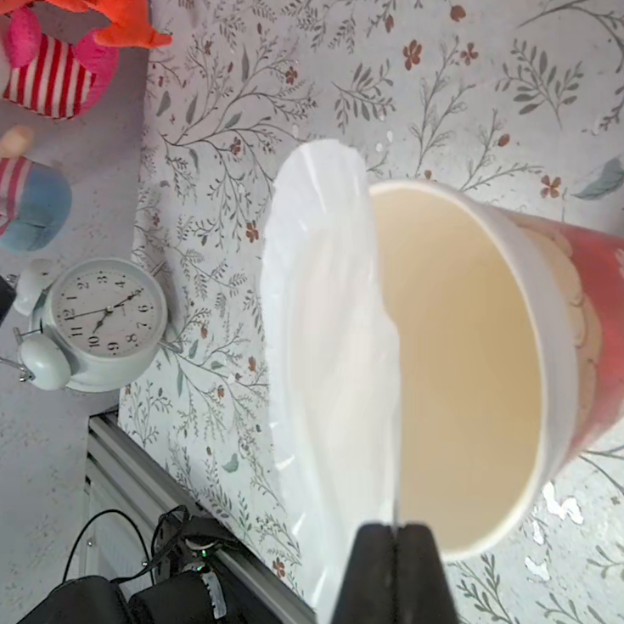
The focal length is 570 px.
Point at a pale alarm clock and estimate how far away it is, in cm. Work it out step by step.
Location: (98, 312)
Edge pixels: (68, 387), (104, 258)
Span in pixels = √((104 - 68)² + (387 - 258)²) = 134 px
Real span ≈ 11.8 cm
Distance = focal length · real span / span in pixels = 570 · 11.8 / 134 = 50.2 cm
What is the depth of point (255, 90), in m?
0.49
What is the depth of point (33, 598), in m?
0.71
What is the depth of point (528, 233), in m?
0.14
